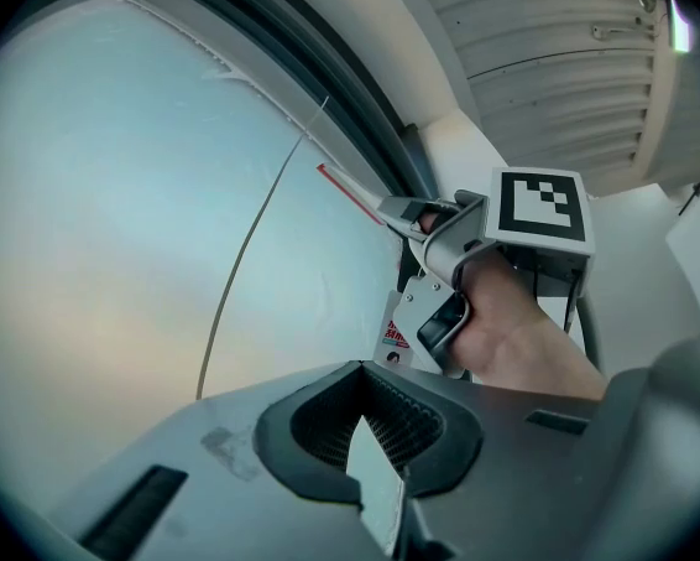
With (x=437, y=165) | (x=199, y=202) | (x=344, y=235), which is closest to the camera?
(x=199, y=202)

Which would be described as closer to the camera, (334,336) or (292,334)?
(292,334)

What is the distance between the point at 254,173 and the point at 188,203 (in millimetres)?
79

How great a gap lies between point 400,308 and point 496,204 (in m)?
0.095

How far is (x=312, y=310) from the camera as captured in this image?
0.202 m

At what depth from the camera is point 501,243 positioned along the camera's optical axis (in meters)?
0.083

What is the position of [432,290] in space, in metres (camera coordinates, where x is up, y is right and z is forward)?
(-0.007, 0.057, 0.122)

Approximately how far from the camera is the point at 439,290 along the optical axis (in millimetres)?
118

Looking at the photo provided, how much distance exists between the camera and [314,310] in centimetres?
20.5

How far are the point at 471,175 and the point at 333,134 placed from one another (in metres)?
0.504

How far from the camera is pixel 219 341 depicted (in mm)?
124

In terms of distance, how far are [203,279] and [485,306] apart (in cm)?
19.5

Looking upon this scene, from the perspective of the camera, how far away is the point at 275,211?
0.186m

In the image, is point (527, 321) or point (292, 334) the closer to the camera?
point (527, 321)

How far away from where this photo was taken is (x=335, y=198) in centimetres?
27.8

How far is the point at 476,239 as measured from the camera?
3.62 inches

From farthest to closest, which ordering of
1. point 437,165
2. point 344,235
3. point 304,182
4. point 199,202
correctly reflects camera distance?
point 437,165 > point 344,235 > point 304,182 > point 199,202

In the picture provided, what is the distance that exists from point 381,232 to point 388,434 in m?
0.357

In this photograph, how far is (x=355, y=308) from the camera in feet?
0.860

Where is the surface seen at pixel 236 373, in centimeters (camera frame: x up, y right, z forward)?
(-7.4, -8.9, 12.8)

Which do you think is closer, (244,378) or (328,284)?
(244,378)

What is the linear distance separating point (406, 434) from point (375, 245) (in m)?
0.310

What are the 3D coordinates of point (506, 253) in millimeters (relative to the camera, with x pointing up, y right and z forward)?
(16, 97, 95)
